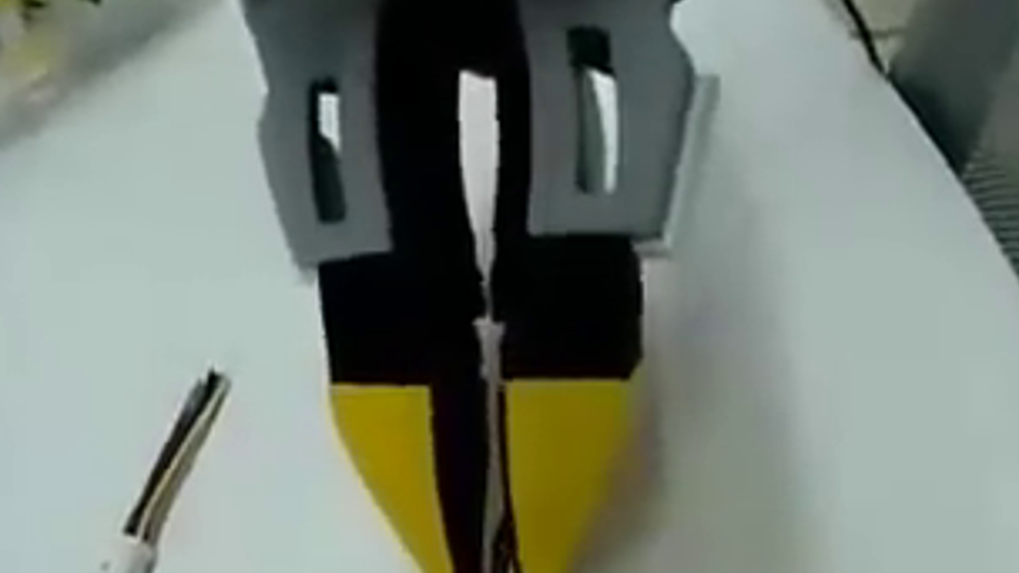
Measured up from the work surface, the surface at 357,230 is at 7.3 centimetres.
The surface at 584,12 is 9.7 centimetres above the work surface.
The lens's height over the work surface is 14.0 centimetres.
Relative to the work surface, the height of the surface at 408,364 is 5.6 centimetres.
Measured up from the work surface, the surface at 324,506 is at 0.0 centimetres.
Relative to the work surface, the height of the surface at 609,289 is 6.4 centimetres.
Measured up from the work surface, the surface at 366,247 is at 7.1 centimetres.
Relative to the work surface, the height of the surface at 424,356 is 5.7 centimetres.
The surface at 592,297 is 6.3 centimetres above the work surface.
